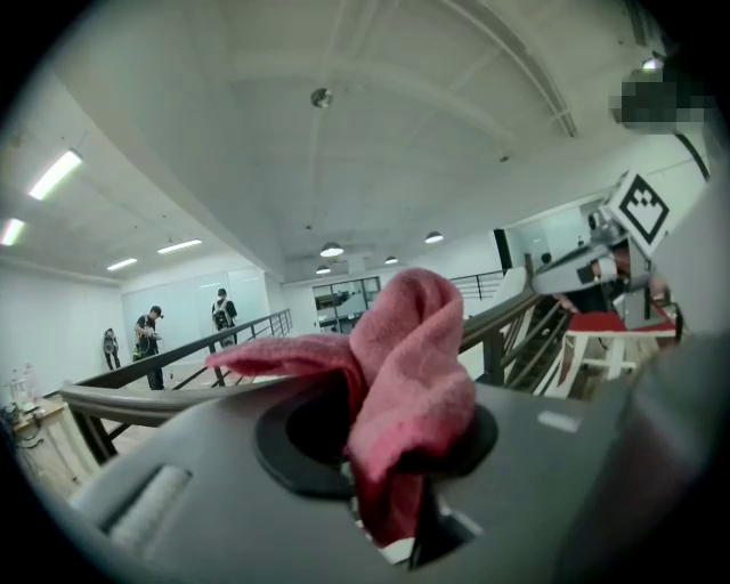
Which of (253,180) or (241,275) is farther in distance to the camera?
(241,275)

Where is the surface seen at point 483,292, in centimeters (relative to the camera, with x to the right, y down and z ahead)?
(368.4, 28.8, 476.9)

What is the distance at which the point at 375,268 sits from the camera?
8.56m

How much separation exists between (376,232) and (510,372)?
19.796 ft

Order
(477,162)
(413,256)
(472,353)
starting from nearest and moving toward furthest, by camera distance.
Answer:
1. (472,353)
2. (477,162)
3. (413,256)

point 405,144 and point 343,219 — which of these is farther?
point 343,219

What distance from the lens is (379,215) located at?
17.556ft

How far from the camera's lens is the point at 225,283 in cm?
385.6

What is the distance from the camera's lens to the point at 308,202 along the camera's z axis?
3.95 meters

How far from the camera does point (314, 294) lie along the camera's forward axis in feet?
25.27

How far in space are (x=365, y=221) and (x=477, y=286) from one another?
428.7 cm

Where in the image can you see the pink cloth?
[405, 376]

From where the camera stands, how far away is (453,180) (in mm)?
3882

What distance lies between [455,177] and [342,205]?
312.7 centimetres

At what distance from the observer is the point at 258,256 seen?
2.93 meters

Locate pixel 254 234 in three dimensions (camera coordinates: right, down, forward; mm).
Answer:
(-2023, -897, 2749)

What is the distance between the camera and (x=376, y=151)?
2770 mm

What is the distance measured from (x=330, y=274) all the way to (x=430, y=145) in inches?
248.86
